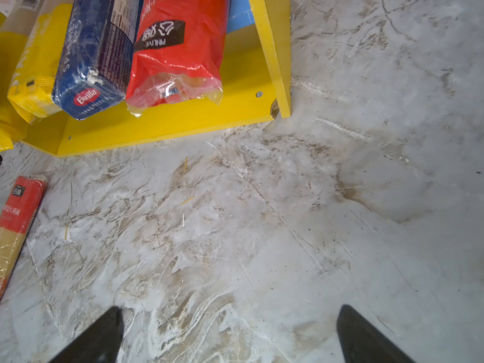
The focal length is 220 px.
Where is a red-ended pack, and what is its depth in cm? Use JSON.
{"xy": [182, 29], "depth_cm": 14.8}
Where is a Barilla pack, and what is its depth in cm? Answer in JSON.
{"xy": [91, 81], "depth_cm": 17.7}
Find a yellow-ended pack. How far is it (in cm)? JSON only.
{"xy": [31, 88], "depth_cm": 21.7}
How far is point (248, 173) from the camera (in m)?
0.296
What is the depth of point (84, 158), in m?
0.454
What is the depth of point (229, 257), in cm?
27.3
